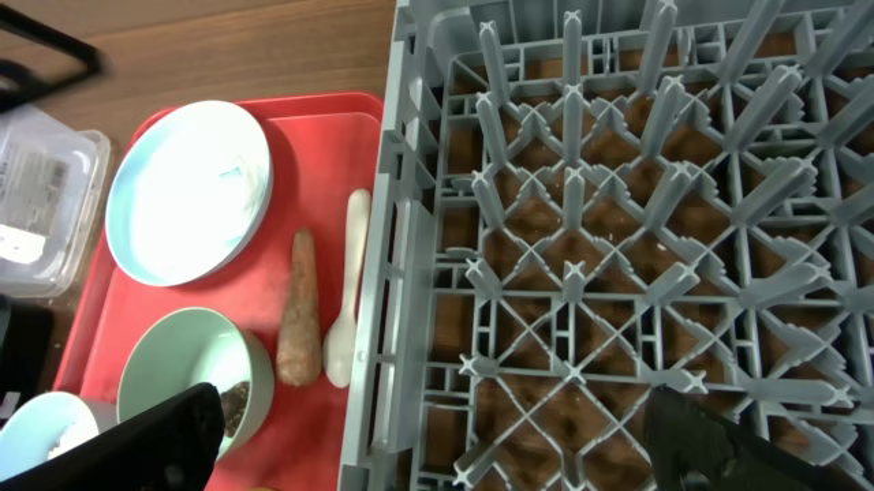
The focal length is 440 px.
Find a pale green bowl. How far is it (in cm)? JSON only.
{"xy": [193, 349], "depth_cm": 36.5}
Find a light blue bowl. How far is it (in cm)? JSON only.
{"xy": [193, 184], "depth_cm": 43.2}
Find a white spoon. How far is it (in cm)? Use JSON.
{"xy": [337, 353], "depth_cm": 33.0}
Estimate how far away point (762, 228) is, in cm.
28.1
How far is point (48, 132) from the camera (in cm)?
43.1
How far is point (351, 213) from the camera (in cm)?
36.8
